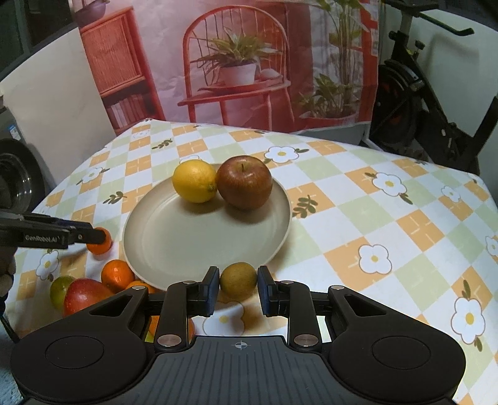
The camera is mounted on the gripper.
is a 200 millimetres opening between the fingers too small for the red apple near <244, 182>? Return a boolean.
Answer: False
Moving the plate near <173, 238> toward the green fruit near <59, 287>: is that a move to the left or to the right in this view?
Answer: Left.
Pretend the robot grabs the green fruit near <59, 287> and brings it to the red apple. Does the gripper carry it left or right in the frame?
Answer: Right.
In the picture, would the lemon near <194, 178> be moved right or left to get to the green fruit near <59, 287>?
Answer: Left.
Which way does the red apple have to go in the picture to reach the green fruit near <59, 287>? Up or down?
Answer: Down.
Answer down or up: on screen, which way is the green fruit near <59, 287> from the lemon?
Answer: Down.
